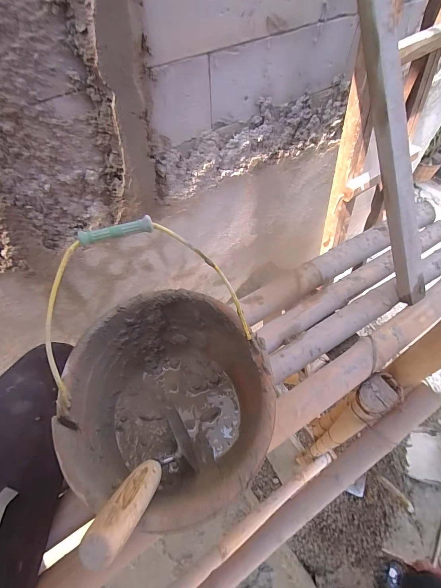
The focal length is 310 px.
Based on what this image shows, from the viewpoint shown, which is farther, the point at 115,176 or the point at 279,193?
the point at 279,193

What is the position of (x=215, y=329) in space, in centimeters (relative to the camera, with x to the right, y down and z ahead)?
(-0.8, 5.7, 48.8)

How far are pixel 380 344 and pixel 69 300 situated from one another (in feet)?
2.97

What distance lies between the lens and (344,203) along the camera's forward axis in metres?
1.22

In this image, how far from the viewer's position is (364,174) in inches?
46.30

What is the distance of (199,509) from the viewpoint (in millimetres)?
306

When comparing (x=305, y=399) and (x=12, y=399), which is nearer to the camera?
(x=12, y=399)

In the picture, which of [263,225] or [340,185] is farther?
[263,225]

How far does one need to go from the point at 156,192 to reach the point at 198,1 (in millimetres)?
447

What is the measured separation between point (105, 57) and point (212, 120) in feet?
1.09

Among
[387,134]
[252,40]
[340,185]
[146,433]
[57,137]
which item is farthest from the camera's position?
[340,185]

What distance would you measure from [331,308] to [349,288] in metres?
0.07

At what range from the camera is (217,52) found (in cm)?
77.7

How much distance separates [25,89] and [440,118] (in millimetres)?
2259

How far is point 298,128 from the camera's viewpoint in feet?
3.75

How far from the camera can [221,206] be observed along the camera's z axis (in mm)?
1167

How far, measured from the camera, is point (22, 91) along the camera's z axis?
59.4 centimetres

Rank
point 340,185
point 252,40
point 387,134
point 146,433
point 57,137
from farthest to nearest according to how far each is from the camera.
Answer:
point 340,185
point 252,40
point 57,137
point 387,134
point 146,433

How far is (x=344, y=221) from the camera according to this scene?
1.32 metres

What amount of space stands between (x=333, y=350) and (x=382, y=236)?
342mm

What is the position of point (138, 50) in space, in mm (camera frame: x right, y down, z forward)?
(-175, -524, 657)

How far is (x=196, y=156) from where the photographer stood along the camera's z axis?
0.95 meters

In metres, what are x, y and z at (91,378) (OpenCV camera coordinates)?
(-0.186, 0.122, 0.440)
